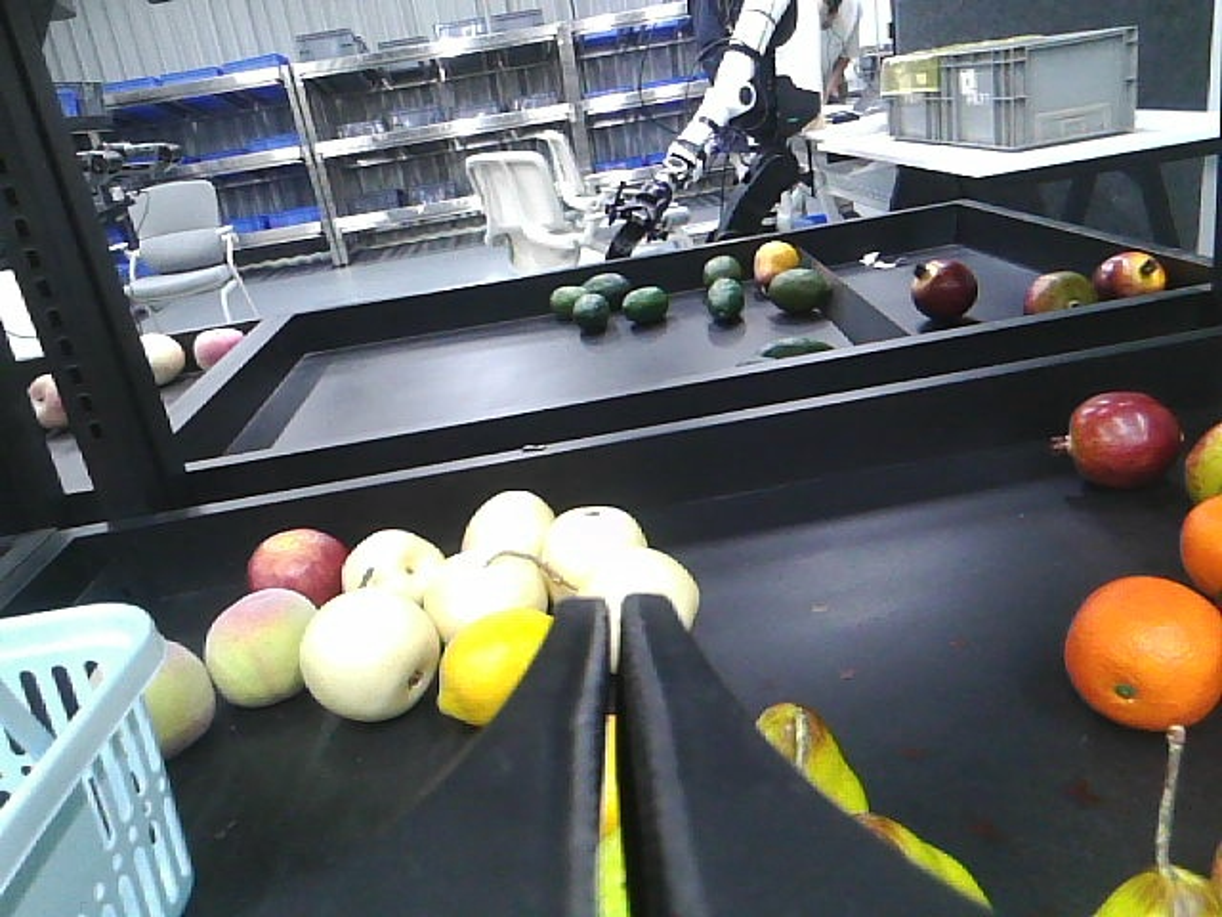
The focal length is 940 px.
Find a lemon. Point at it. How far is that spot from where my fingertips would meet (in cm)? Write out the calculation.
Where the fingertips would meet: pixel (606, 667), depth ≈ 12.0 cm
Lemon: pixel (489, 654), depth ≈ 57.6 cm
Ahead = object depth - fingertip depth = 57.6 - 12.0 = 45.6 cm
Right of the fingertips ≈ -7.0 cm
Down from the fingertips ≈ 10.5 cm
Straight-line distance = √(ahead² + right² + down²) = √(45.6² + (-7.0)² + 10.5²) = 47.3 cm
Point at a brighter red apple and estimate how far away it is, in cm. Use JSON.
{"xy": [944, 281], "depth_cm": 119.3}
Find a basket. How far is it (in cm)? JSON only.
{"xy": [90, 831], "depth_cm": 40.9}
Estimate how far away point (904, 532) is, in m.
0.745
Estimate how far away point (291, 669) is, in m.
0.648
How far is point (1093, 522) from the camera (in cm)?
71.5
